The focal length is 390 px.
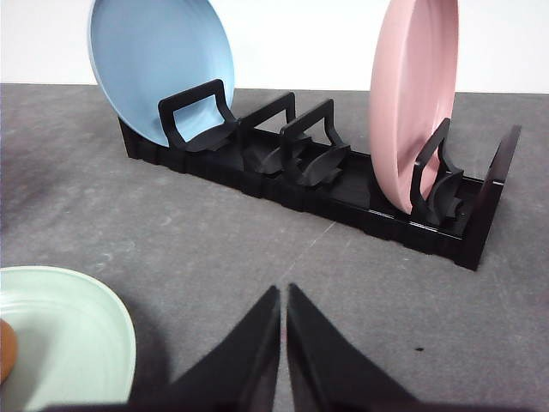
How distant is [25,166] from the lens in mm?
464

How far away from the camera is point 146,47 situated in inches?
17.41

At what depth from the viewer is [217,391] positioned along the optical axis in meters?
0.07

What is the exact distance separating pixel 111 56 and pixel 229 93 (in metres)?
0.16

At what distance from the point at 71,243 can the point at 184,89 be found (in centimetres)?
23.9

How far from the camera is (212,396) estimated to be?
0.07 meters

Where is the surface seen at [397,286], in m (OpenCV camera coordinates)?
(0.086, 0.061, 0.290)

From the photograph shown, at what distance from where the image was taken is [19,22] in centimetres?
69.9

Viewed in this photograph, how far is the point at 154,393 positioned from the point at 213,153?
0.30m

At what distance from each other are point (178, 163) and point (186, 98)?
0.08 meters

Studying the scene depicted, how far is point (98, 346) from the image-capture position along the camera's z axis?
0.24m

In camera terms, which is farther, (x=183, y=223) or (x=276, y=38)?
(x=276, y=38)

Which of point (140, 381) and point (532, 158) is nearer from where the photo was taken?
point (140, 381)

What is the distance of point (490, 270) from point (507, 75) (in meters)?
0.48

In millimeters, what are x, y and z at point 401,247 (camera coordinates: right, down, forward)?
(101, 36, 327)

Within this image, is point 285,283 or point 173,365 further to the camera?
point 285,283

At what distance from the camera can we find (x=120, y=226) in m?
0.36

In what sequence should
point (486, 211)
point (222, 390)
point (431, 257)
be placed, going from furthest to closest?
1. point (431, 257)
2. point (486, 211)
3. point (222, 390)

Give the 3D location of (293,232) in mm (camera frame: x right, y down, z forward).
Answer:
(11, 24, 347)

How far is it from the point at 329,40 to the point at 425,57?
0.33 meters

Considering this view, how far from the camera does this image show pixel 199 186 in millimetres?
418

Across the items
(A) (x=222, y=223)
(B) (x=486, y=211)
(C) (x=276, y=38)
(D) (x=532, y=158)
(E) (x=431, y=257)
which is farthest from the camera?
(C) (x=276, y=38)

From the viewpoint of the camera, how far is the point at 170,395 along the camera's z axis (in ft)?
0.23
